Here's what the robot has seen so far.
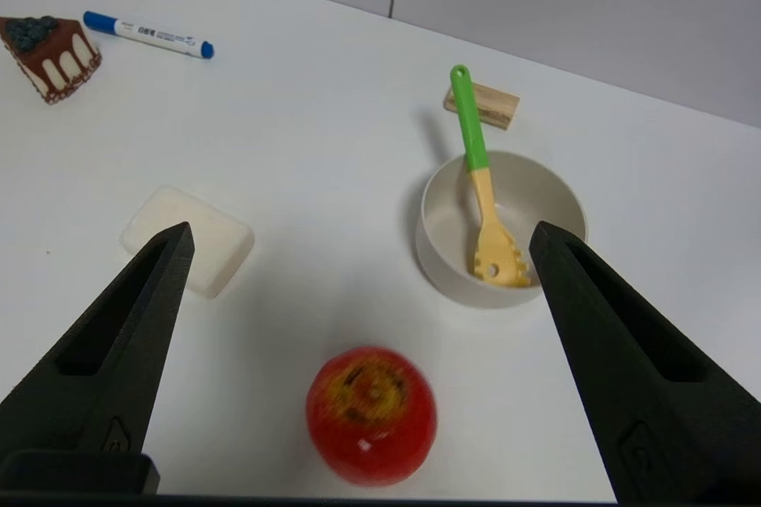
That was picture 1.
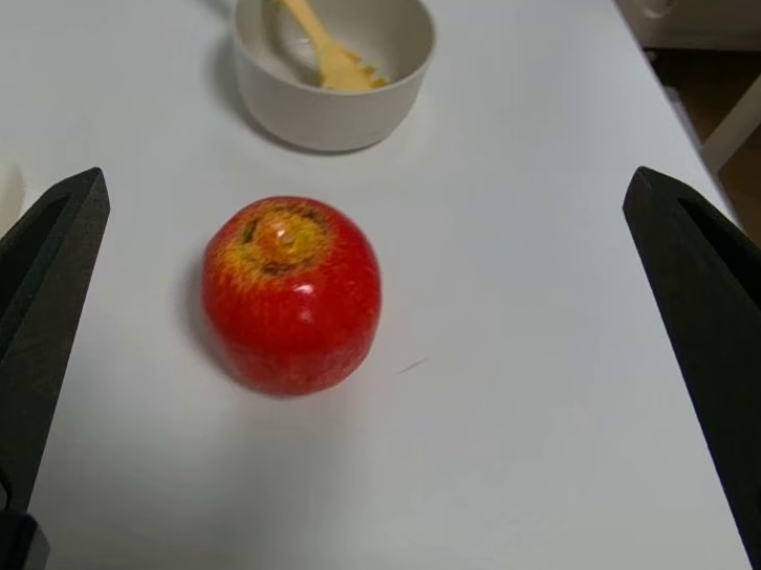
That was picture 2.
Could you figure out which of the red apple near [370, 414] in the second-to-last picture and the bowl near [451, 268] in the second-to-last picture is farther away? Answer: The bowl.
